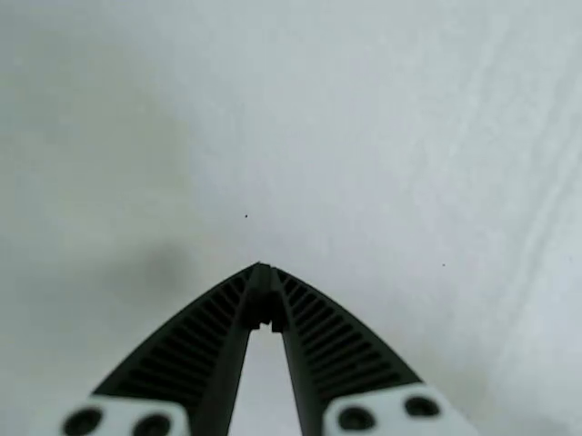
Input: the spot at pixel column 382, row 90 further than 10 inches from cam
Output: no
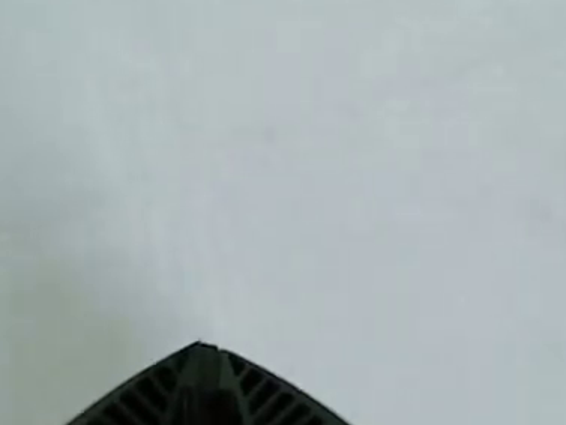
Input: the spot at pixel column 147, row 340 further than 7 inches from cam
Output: yes
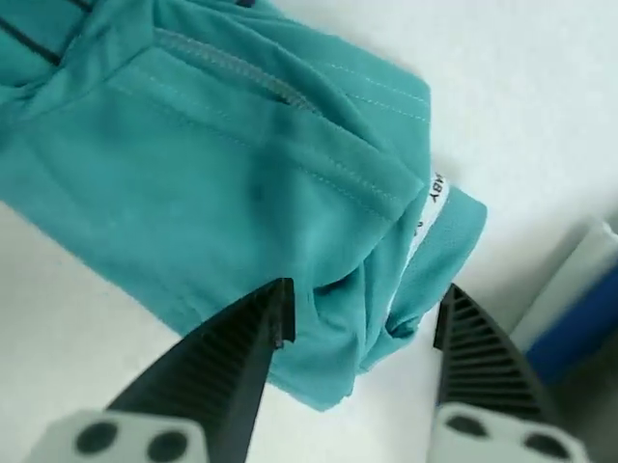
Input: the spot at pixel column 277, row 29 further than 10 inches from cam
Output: no
